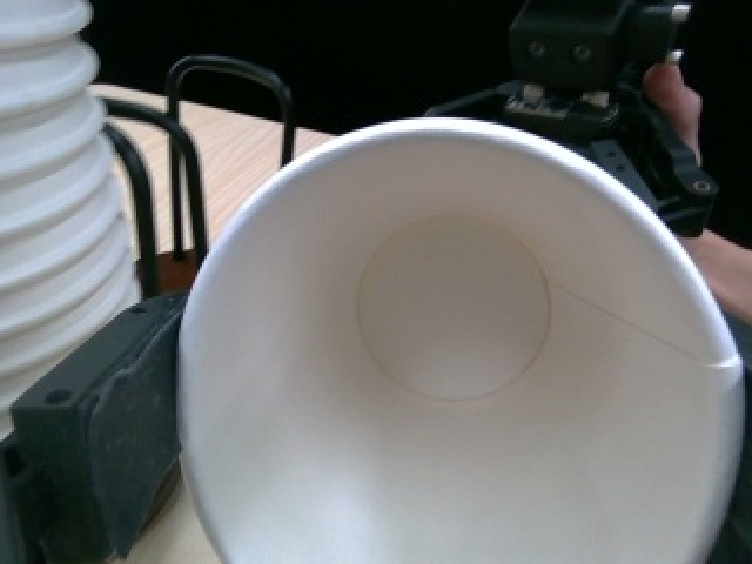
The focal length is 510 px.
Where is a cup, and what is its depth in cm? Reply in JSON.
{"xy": [454, 353], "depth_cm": 10.7}
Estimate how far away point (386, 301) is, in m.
0.105
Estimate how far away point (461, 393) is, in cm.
10.9
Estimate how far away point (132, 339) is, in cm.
7.3
